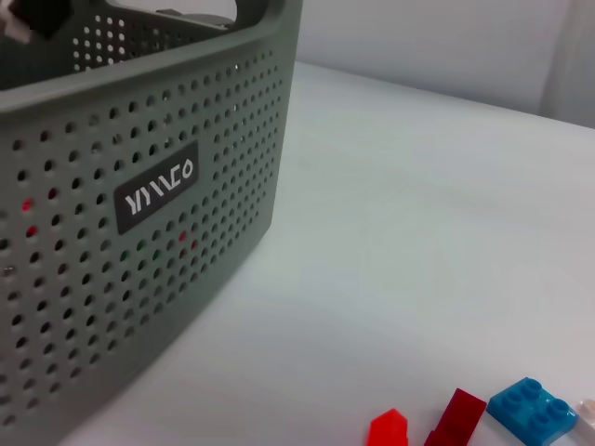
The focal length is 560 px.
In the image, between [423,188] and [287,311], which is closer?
[287,311]

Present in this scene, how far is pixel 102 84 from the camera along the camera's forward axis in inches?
7.23

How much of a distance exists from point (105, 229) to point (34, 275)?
3.3 cm

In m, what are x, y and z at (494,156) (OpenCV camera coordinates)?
(0.212, -0.074, 0.598)

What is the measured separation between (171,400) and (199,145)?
12.3cm

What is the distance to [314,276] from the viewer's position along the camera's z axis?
0.376 meters

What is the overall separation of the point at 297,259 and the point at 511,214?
0.208 meters

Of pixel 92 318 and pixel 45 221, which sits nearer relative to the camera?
pixel 45 221

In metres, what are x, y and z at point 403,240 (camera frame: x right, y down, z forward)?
(0.084, 0.010, 0.429)

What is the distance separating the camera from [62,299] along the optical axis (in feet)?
0.686

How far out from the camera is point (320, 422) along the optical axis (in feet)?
0.896

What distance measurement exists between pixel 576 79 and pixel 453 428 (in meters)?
0.617

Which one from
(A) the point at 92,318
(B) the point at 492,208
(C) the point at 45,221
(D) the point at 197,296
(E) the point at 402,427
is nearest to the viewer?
(C) the point at 45,221

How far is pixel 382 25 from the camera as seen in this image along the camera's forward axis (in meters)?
0.793

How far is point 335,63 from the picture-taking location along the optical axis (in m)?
0.842

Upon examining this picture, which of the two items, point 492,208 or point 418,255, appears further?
point 492,208

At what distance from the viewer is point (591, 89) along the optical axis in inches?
28.82

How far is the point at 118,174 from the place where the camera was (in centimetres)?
21.3

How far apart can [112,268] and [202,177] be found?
6.6 centimetres

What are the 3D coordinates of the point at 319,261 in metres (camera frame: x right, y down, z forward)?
(0.019, 0.024, 0.392)

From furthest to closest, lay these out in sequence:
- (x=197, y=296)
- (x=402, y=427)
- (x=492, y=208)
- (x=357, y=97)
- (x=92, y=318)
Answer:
1. (x=357, y=97)
2. (x=492, y=208)
3. (x=197, y=296)
4. (x=402, y=427)
5. (x=92, y=318)

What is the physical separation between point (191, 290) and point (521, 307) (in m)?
0.215

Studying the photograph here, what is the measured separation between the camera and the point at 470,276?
396mm
